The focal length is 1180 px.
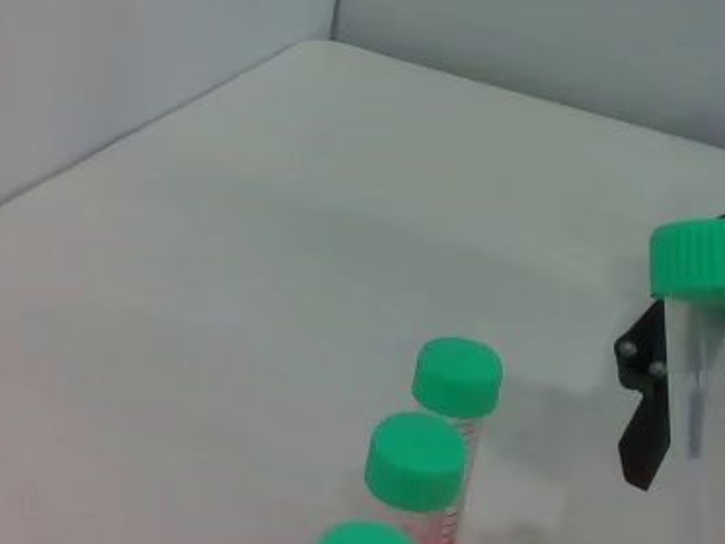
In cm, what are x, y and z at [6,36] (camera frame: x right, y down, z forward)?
(-15.1, -10.1, 51.7)

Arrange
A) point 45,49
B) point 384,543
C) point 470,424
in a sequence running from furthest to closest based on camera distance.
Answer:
point 45,49, point 470,424, point 384,543

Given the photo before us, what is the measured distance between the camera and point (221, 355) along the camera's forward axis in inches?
18.88

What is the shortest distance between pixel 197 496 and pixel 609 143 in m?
0.44

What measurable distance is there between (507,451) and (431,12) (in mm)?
443

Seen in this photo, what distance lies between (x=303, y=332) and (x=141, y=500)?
12.2cm

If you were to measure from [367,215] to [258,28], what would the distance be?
0.647 feet

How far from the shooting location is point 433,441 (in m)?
0.25

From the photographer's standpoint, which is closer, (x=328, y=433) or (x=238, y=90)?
(x=328, y=433)

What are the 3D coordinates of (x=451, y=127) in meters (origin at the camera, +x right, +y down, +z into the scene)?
(0.055, -0.090, 0.733)

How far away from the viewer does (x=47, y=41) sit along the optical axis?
21.47 inches

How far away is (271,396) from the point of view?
1.514 ft

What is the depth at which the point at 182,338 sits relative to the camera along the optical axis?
19.15 inches

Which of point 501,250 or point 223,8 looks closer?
point 501,250

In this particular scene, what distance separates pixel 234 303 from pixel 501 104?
332 mm

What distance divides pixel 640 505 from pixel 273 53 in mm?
441

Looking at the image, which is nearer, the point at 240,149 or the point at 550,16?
the point at 240,149

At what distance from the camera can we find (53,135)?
22.67 inches

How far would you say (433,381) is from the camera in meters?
0.28

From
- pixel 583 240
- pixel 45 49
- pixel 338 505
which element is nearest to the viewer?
pixel 338 505

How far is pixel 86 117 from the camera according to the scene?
1.961ft

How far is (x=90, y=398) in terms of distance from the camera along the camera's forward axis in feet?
1.46

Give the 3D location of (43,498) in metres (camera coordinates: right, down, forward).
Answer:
(-0.101, 0.072, 0.396)
